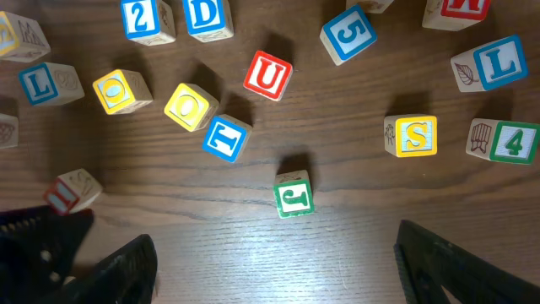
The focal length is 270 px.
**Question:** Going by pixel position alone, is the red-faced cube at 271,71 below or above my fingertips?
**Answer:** above

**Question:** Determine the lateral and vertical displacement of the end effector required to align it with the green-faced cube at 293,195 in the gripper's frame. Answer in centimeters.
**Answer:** 2.0 cm to the right; 5.6 cm down

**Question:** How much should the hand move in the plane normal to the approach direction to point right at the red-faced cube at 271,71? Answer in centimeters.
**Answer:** 0.2 cm to the right; 3.9 cm up

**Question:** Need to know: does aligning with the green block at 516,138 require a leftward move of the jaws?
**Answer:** nope

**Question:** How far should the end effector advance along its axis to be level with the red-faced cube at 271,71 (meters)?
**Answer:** 0.144 m

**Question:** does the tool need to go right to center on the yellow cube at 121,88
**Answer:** nope

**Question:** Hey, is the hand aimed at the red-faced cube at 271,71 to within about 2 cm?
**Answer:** nope

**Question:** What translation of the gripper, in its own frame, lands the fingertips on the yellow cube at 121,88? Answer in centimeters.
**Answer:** 12.2 cm to the left; 2.5 cm up; 15.4 cm forward

